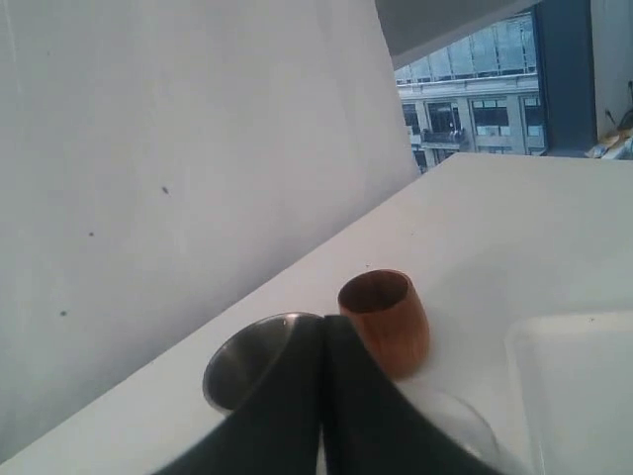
tumbler pixel ... (243,360)
the wooden cup depth ... 41.0 centimetres.
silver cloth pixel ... Not in frame.
the spot at pixel (560,81) → the spot at pixel (258,109) length ... 171.4 centimetres.
the spot at pixel (272,16) → the spot at pixel (29,437) length ... 56.0 centimetres.
